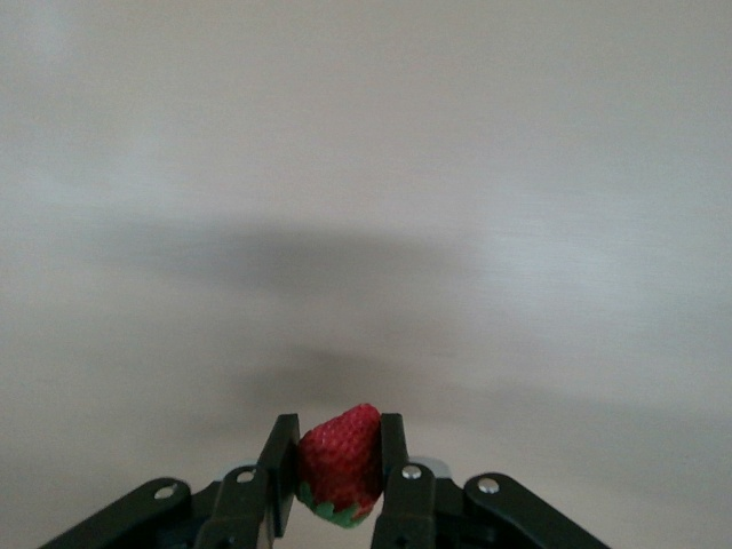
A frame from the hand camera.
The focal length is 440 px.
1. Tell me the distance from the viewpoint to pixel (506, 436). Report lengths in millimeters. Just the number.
240
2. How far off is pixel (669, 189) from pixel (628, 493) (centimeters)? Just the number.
16.1
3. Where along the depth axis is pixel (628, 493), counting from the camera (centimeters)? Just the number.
23.1
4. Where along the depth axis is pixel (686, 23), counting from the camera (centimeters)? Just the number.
22.2
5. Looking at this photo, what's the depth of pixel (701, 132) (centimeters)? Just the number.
22.3
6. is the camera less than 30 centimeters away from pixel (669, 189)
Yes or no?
Yes
